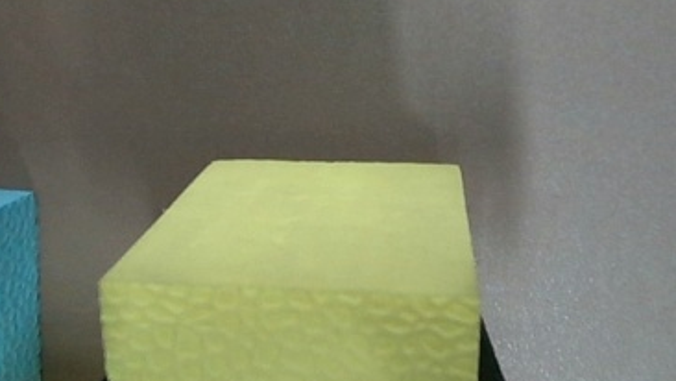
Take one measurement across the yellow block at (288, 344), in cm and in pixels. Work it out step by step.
Actual size ≈ 5.7 cm
Edge pixels: (104, 344), (477, 344)
Size in pixels = 477 - 104 = 373 px
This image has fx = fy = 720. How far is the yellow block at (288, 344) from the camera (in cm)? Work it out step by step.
Depth = focal length * actual size / size in pixels = 720 * 5.7 / 373 = 11.0 cm
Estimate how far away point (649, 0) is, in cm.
18.1
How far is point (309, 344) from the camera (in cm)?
10.6
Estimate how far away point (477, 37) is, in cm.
18.4
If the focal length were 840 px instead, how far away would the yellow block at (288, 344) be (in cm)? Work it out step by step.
Depth = focal length * actual size / size in pixels = 840 * 5.7 / 373 = 12.8 cm
